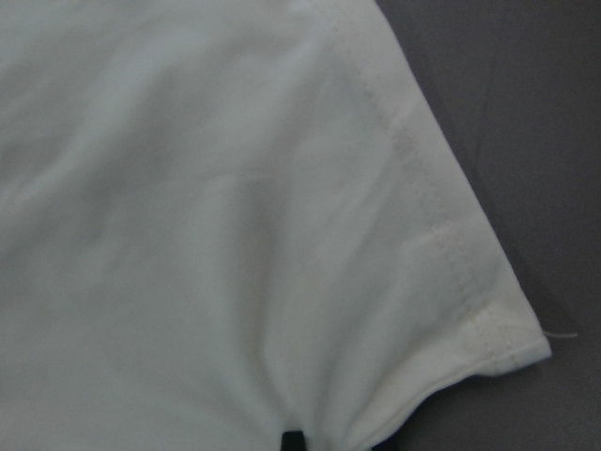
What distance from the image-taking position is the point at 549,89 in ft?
0.482

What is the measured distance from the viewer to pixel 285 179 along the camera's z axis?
0.147 metres

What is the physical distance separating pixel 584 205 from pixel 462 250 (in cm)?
4.5

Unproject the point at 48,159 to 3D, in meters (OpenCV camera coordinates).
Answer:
(-0.086, -0.022, 0.147)

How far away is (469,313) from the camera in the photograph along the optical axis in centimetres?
14.3

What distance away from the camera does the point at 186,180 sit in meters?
0.146

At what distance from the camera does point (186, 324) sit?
0.144 metres

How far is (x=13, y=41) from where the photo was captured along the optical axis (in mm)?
148

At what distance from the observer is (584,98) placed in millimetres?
146

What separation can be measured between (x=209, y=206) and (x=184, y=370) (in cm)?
5.5

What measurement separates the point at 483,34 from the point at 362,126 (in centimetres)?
5.2

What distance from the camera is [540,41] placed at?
147 mm

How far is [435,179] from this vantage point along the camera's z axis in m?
0.146

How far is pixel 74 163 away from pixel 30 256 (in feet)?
0.114

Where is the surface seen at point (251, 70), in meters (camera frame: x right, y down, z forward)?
(-0.017, -0.052, 0.147)

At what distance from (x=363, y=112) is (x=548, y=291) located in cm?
8.7

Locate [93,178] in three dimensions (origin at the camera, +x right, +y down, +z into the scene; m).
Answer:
(-0.070, -0.015, 0.146)
